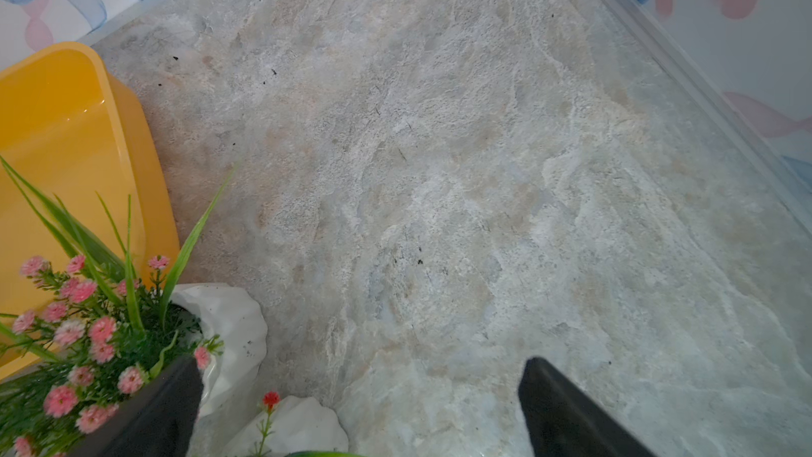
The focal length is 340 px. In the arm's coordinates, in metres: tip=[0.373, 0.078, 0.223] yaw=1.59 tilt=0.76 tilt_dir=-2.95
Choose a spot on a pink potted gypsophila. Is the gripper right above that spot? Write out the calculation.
Pink potted gypsophila: pixel (104, 336)
Where the gripper would land: (404, 318)
Offset right in the image: about -0.135 m
Offset up in the image: about 0.000 m
Image right, in the arm's axes = (cos(yaw), sin(yaw)) = (cos(1.59), sin(1.59)) = (-0.019, 1.000)
Image up, in the arm's axes = (-sin(yaw), cos(yaw)) = (-1.000, -0.019)
Move = offset right * image right + offset up * image up = -0.135 * (-0.019, 1.000) + 0.000 * (-1.000, -0.019) = (0.003, -0.135) m
Goal = tip + move = (0.373, 0.078) + (0.003, -0.135) = (0.376, -0.057) m
Length of the move = sqrt(0.003^2 + (-0.135)^2) = 0.135 m
Lined up (within 0.02 m)? 0.135 >= 0.02, so no
